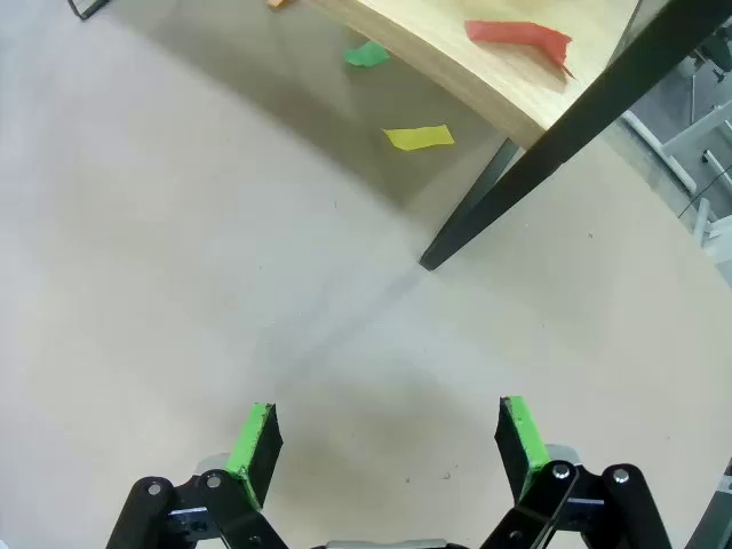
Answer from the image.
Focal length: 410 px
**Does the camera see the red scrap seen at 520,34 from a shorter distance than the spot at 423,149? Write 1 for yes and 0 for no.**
1

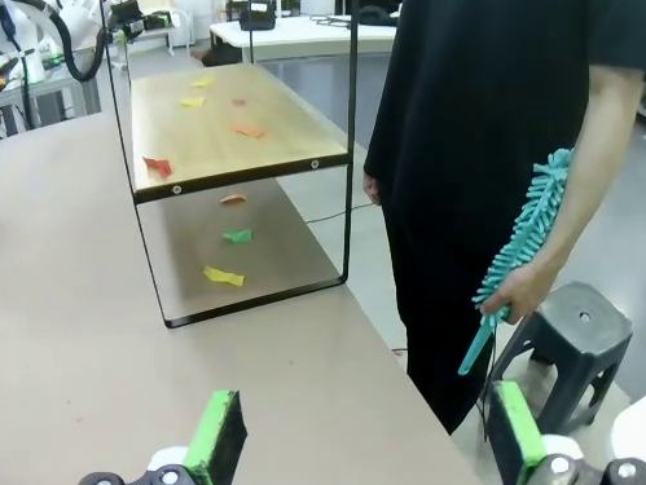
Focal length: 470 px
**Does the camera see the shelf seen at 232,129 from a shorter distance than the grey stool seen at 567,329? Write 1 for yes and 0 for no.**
1

